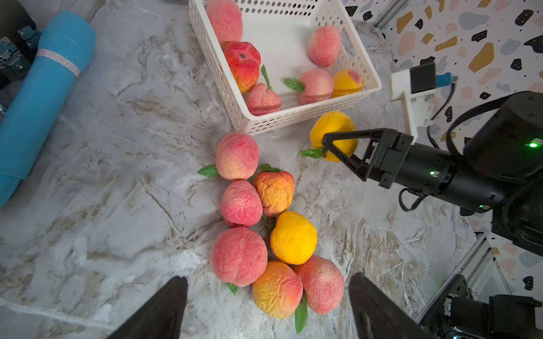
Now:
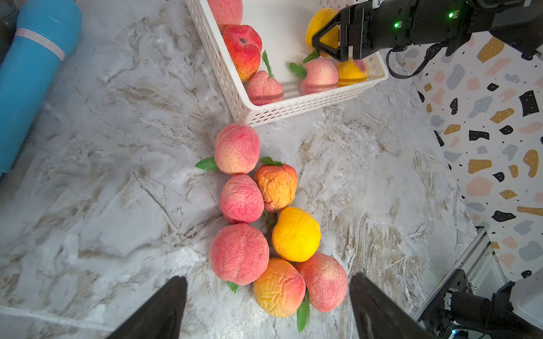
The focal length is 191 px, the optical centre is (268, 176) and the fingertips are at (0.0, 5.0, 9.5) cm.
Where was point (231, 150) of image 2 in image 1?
[231, 157]
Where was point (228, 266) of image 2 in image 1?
[227, 267]
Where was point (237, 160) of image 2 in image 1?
[237, 167]
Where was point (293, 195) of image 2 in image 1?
[290, 200]
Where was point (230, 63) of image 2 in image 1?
[231, 77]
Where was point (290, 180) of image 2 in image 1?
[287, 185]
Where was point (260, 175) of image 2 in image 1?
[259, 181]
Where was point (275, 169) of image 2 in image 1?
[273, 175]
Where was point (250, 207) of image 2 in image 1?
[249, 211]
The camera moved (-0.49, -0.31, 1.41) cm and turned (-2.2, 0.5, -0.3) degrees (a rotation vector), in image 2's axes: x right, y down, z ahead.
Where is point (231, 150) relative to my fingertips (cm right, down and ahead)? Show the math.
Same point in image 1: (231, 157)
Lens distortion: small
Corrected for the turn = (231, 157) rotated by (2.2, -0.5, 0.3) degrees = (229, 149)
Parallax in x = 229 - 231 = -2 px, too small to triangulate
Depth ~ 24.2 cm
Right of the camera ~ -4.7 cm
Down from the camera ~ -3.1 cm
Offset = (right, down, depth) - fingertips = (-4.7, -3.1, 24.2) - (0.0, 5.0, 9.5) = (-4.7, -8.1, 14.7) cm
Is that point where the fingertips would close? no
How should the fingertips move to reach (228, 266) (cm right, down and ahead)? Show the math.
Same point in image 1: (227, 267)
Lens distortion: small
Corrected for the turn = (227, 267) rotated by (2.2, -0.5, 0.3) degrees = (226, 258)
Parallax in y = 258 - 266 = -8 px, too small to triangulate
Depth ~ 21.4 cm
Right of the camera ~ -4.5 cm
Down from the camera ~ 9.4 cm
Offset = (right, down, depth) - fingertips = (-4.5, 9.4, 21.4) - (0.0, 5.0, 9.5) = (-4.5, 4.4, 11.9) cm
Is that point where the fingertips would close? no
